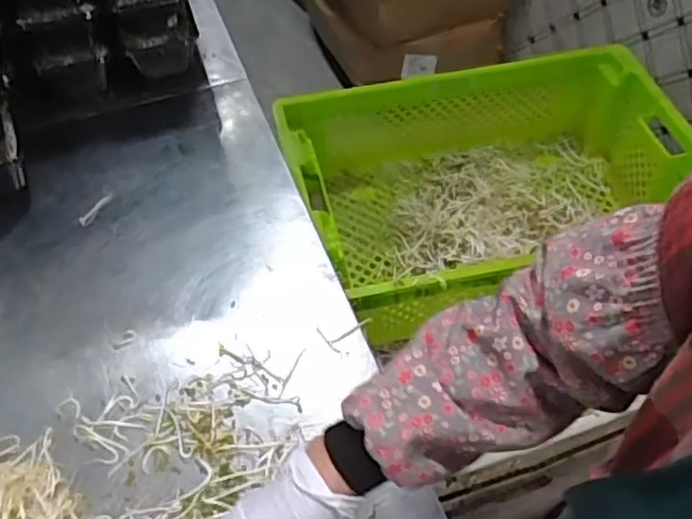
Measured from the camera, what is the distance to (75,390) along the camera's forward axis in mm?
689

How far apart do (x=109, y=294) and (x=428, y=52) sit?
1.540 m

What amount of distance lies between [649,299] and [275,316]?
459 millimetres

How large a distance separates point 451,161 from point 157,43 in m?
0.546

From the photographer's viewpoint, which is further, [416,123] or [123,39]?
[416,123]

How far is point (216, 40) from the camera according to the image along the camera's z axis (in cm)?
106.5

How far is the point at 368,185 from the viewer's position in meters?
1.192

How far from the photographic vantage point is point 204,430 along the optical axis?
0.661 m

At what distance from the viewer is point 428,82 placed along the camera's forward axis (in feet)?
3.633

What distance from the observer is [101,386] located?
27.19 inches

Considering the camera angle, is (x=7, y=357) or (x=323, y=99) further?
(x=323, y=99)

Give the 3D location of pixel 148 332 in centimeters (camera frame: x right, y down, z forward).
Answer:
(-21.8, 8.1, 73.9)

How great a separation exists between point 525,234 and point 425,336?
2.291 feet

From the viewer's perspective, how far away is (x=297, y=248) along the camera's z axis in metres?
0.807

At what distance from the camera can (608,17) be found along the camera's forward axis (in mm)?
1812

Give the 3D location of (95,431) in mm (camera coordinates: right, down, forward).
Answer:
(-249, 171, 661)

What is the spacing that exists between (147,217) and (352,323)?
0.305 m

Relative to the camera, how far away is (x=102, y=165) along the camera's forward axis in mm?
908

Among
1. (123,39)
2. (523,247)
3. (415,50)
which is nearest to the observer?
(123,39)

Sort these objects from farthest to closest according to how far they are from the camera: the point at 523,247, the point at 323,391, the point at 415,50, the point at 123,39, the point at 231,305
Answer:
the point at 415,50
the point at 523,247
the point at 123,39
the point at 231,305
the point at 323,391

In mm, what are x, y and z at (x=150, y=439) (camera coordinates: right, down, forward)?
(-192, 177, 656)

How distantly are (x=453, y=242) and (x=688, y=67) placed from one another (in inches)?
35.24
